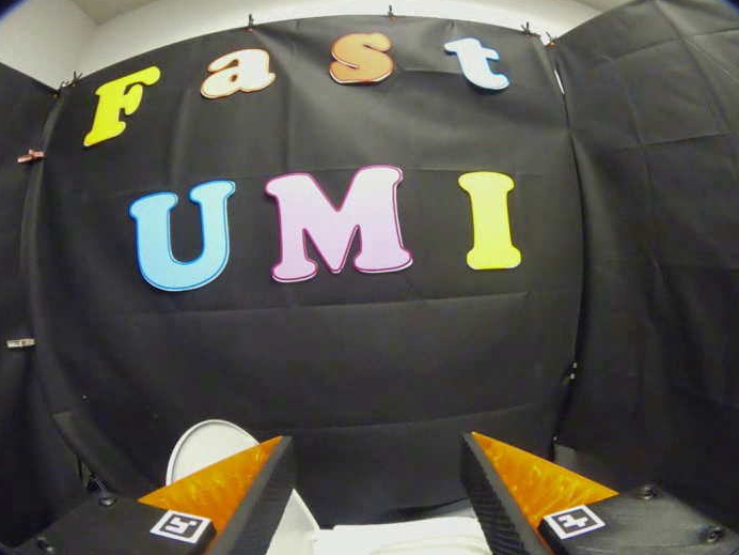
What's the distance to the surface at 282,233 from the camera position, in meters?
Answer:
About 0.921 meters from the camera.
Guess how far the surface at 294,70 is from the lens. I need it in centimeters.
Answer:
88.2 centimeters.
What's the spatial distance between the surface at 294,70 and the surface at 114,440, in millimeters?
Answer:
1586 millimeters or so.
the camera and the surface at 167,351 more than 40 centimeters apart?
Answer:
Yes
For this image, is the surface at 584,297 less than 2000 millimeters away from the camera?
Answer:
Yes
